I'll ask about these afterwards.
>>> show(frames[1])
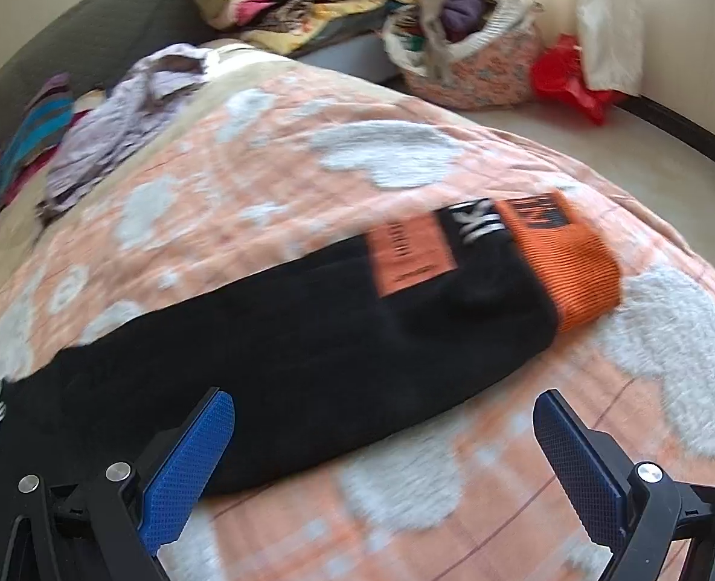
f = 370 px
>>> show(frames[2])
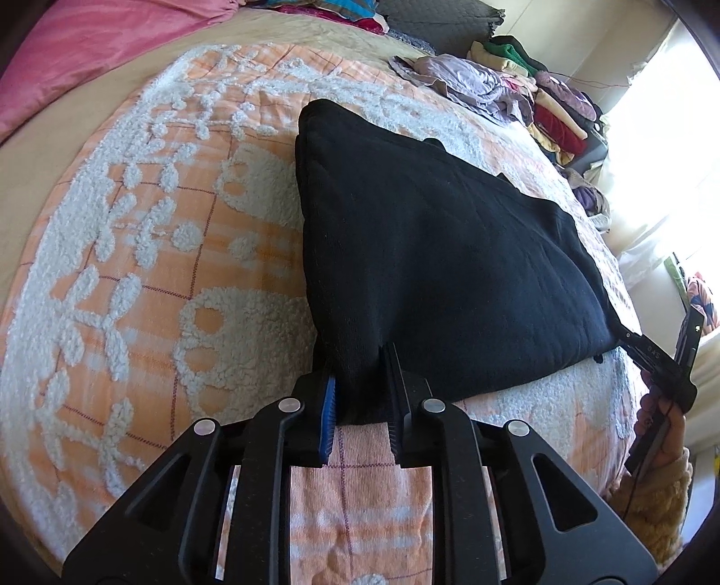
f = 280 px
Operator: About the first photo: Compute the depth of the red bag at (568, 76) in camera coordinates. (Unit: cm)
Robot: 92.5
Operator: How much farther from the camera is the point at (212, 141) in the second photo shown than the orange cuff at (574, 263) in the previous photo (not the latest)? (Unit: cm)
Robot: 2.7
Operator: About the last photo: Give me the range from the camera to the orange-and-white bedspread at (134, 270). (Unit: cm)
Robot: 11.7
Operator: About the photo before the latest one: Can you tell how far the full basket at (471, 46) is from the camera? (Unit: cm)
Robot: 95.0
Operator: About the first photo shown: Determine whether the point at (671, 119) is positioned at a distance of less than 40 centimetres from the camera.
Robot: No.
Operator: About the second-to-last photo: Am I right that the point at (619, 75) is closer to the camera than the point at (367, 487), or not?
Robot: No.
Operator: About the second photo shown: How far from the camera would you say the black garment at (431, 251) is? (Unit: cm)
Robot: 16.5
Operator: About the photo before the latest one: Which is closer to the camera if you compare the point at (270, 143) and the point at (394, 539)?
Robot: point at (394, 539)
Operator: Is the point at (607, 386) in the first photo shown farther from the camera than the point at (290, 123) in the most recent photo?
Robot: No.
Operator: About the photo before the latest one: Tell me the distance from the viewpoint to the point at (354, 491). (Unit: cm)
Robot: 13.9
